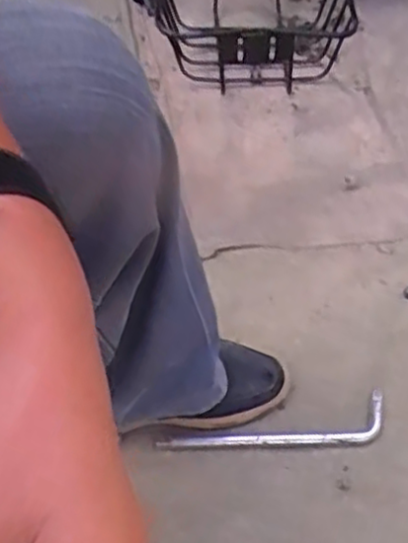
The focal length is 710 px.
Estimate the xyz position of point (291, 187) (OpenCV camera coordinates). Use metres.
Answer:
(0.122, -0.113, 0.979)

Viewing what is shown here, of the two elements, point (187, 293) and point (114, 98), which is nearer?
point (114, 98)

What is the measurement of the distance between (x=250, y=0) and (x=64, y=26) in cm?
87.2

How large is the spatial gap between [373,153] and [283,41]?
0.210 m

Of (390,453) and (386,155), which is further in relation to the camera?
(386,155)

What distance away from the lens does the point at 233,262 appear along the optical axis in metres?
0.906

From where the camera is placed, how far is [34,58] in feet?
1.233

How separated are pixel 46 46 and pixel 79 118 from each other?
36 mm

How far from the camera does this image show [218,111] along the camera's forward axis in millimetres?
1076

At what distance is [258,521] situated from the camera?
0.712m

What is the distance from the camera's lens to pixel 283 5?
1225mm

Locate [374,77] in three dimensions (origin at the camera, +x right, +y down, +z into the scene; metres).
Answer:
(0.266, -0.297, 1.113)

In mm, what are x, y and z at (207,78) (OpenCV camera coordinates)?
(11, -280, 1100)

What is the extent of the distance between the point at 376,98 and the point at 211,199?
1.067 ft

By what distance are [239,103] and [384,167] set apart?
0.239 metres

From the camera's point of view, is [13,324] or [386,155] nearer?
[13,324]

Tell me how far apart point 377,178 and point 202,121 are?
0.886ft

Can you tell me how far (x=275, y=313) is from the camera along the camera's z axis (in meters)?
0.860

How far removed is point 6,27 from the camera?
37.8 centimetres

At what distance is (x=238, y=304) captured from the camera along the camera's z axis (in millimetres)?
865

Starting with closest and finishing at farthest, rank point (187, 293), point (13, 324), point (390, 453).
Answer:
1. point (13, 324)
2. point (187, 293)
3. point (390, 453)

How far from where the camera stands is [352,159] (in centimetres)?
100.0

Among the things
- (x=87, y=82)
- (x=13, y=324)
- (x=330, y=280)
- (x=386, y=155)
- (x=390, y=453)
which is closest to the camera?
(x=13, y=324)
